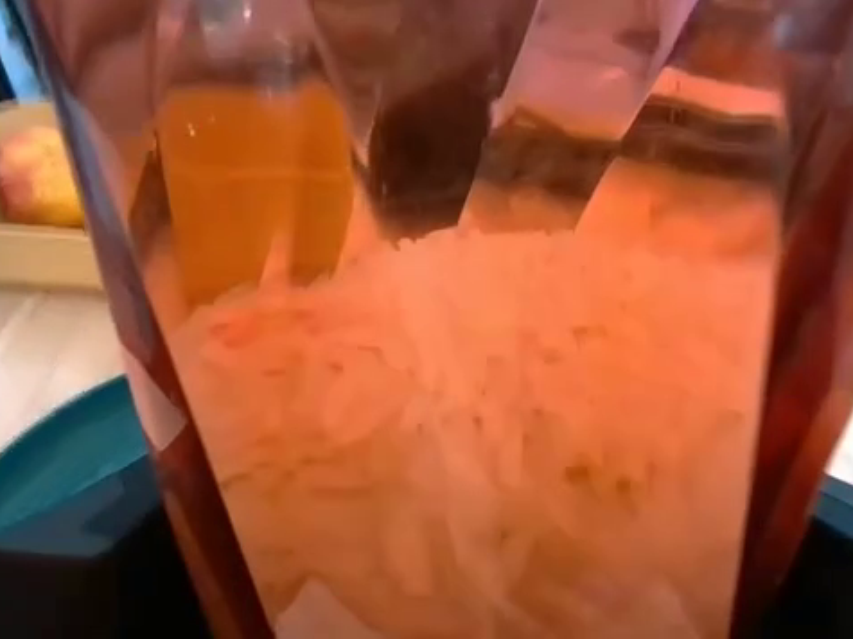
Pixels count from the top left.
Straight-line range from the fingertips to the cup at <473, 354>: 5.0 cm.
